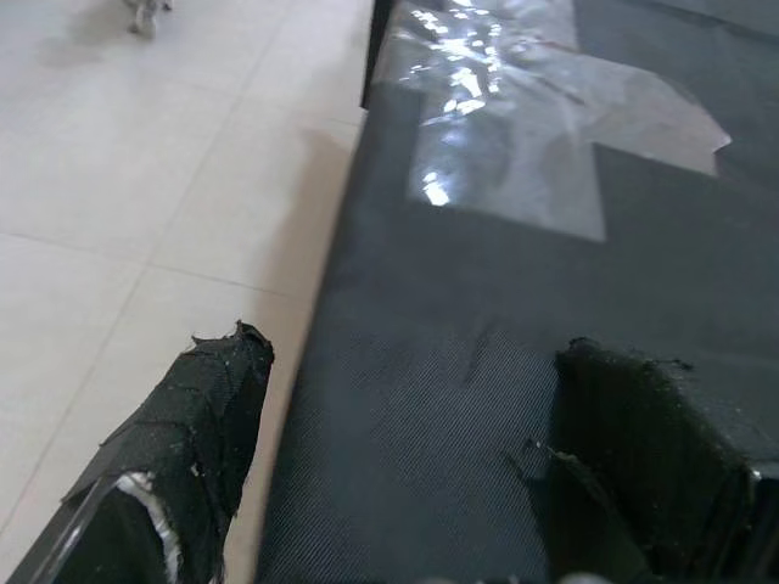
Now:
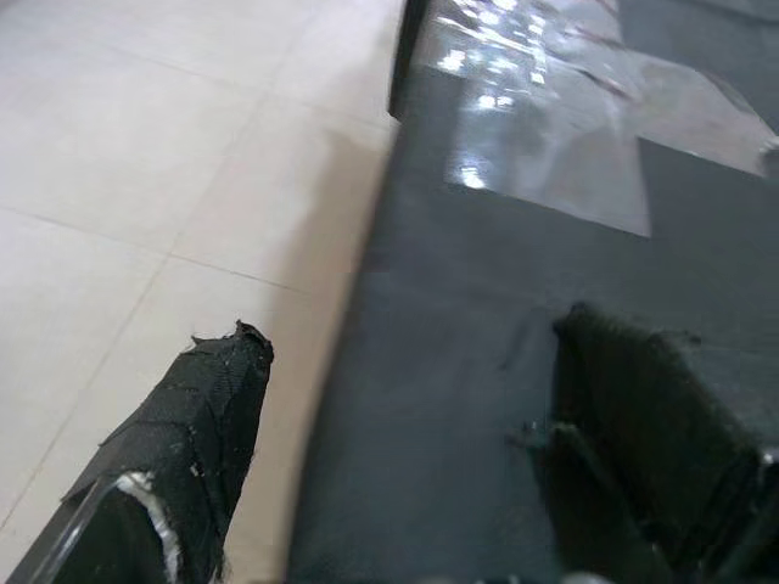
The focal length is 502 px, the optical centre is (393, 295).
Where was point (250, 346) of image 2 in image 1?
on the gripper
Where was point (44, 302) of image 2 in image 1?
[23, 318]
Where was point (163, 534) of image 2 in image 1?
on the gripper
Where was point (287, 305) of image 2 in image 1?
[271, 310]
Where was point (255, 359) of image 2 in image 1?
on the gripper
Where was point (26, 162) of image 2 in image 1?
out of view
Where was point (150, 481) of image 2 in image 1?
on the gripper
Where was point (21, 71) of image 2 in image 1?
out of view
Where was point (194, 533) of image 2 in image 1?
on the gripper
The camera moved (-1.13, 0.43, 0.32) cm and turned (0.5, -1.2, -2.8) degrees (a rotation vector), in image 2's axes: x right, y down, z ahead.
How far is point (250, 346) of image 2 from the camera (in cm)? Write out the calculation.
Match in image 1: it moves with the camera, so can't triangulate
Depth ~ 9.3 cm
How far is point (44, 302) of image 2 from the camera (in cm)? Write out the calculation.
Match in image 1: (23, 318)
Lens distortion: small
Without the rotation = (23, 318) rotated by (-0.5, 1.2, 2.8) degrees = (38, 304)
Shift in x = 38 - 44 = -6 px, too small to triangulate
Depth ~ 78.7 cm
